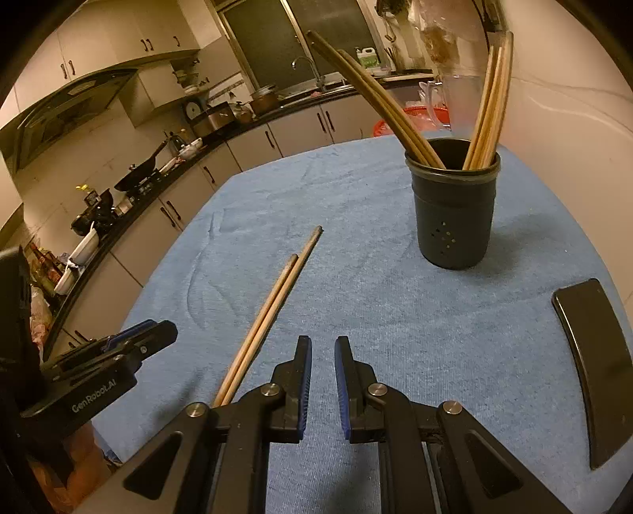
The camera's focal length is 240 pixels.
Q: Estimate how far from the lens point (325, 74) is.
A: 145.4 centimetres
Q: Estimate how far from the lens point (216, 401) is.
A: 18.5 centimetres
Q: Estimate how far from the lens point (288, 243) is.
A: 31.0 centimetres
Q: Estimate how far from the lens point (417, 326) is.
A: 17.9 centimetres
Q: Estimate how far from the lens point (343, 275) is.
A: 24.3 centimetres
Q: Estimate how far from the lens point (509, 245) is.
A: 19.3 centimetres
